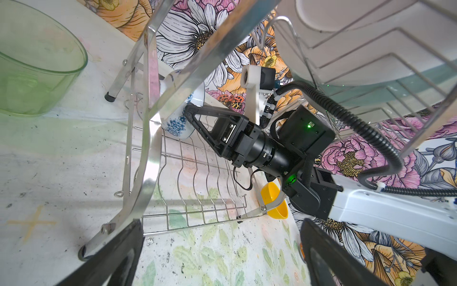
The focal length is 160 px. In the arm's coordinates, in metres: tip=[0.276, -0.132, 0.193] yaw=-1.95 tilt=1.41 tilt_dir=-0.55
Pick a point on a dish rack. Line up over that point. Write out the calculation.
Dish rack: at (194, 209)
Where the gripper would land: (96, 284)
Error right in the picture ≈ 0.115 m
Error up in the picture ≈ 0.121 m
Picture right, in the arm's axes = (cos(yaw), sin(yaw)) = (cos(-1.95), sin(-1.95)) = (-0.370, -0.929)
Picture up, in the arm's axes = (-sin(yaw), cos(yaw)) = (0.929, -0.370)
Move = error right × picture right + error up × picture up = 0.115 × (-0.370, -0.929) + 0.121 × (0.929, -0.370) = (0.070, -0.152) m
Target = tip + move = (0.276, -0.132) + (0.070, -0.152) = (0.346, -0.284) m
Length of the move = √(0.070² + (-0.152)²) = 0.167 m
Lined up to begin with (within 0.02 m)? 0.167 ≥ 0.02, so no
